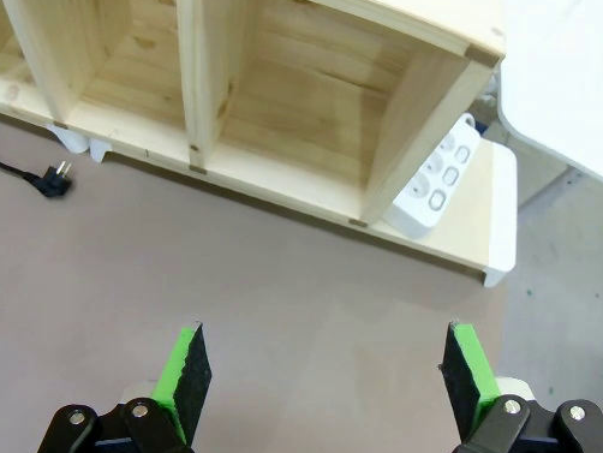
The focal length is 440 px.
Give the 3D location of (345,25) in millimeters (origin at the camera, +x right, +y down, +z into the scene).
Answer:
(48, -226, 455)

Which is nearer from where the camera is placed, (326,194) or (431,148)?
(431,148)

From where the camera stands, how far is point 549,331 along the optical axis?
4.994 ft

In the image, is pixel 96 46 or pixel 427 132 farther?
pixel 96 46

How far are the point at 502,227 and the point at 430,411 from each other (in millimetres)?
250

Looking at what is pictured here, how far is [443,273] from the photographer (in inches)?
21.27

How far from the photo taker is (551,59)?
81.7cm

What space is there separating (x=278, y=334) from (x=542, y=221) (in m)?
1.663

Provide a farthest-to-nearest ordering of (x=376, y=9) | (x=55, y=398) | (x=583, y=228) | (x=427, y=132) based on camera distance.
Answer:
(x=583, y=228) → (x=55, y=398) → (x=427, y=132) → (x=376, y=9)

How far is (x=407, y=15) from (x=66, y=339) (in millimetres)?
455

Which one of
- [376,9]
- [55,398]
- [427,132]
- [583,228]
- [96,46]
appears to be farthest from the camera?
[583,228]

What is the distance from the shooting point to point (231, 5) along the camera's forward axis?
1.097 ft

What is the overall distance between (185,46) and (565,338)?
1789 mm

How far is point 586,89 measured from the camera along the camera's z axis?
0.804 meters

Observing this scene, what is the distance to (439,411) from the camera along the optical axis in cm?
46.7

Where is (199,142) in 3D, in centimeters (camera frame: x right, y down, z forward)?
(-10.2, -8.3, 42.1)

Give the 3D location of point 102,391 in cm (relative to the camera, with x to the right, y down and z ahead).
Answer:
(-21.6, 17.8, 41.6)

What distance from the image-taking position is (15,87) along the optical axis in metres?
0.462

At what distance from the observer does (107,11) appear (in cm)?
44.7

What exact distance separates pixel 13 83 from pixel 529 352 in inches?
68.70

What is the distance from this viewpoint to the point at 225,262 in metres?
0.495

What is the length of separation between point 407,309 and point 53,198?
1.510 feet

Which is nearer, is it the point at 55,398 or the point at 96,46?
the point at 55,398
